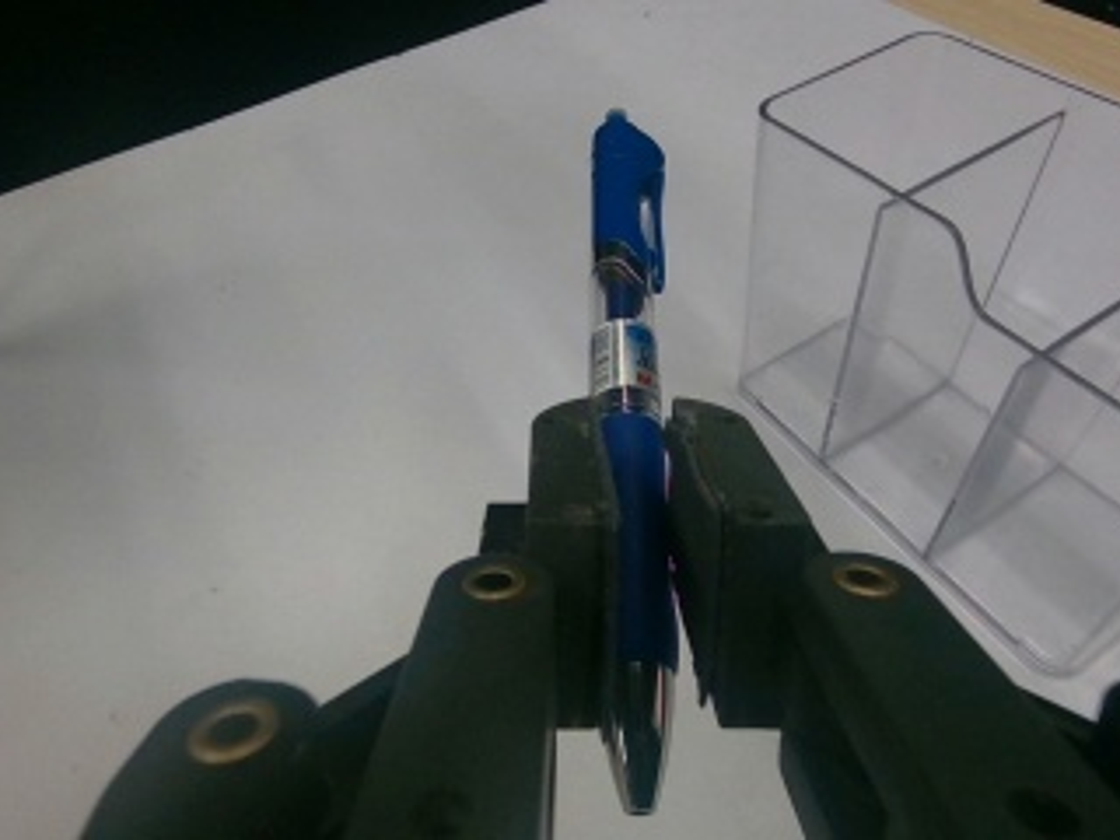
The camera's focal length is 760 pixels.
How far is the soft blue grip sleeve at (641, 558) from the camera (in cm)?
9.6
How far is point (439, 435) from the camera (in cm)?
26.1
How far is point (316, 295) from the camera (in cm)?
31.6
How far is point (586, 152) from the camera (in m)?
0.364
